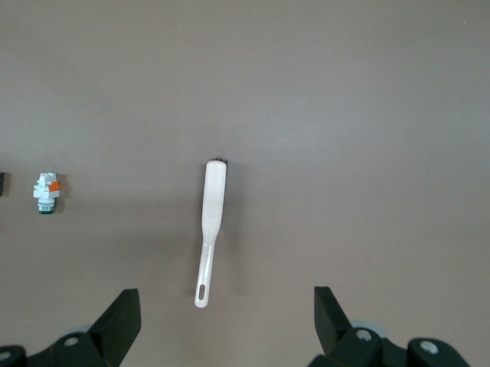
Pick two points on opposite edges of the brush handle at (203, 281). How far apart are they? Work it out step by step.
Actual size ≈ 12.0 cm
Edge pixels: (200, 307), (209, 244)
Apparent size = sqrt((209 - 200)^2 + (307 - 244)^2) = 64 px
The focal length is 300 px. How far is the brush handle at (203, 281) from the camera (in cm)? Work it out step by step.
Distance = focal length * actual size / apparent size = 300 * 12.0 / 64 = 56.2 cm
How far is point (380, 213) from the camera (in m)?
0.615
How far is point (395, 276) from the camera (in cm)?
62.7
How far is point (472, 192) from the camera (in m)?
0.610
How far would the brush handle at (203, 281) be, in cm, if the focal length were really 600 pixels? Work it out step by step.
Distance = focal length * actual size / apparent size = 600 * 12.0 / 64 = 112.5 cm
